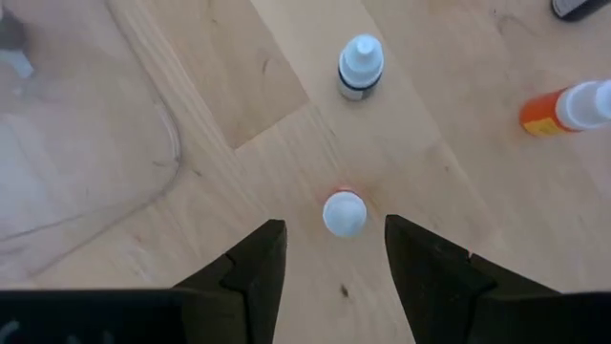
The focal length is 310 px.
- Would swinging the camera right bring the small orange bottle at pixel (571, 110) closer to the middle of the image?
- yes
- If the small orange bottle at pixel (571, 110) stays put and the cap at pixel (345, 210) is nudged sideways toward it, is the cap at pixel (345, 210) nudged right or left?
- right
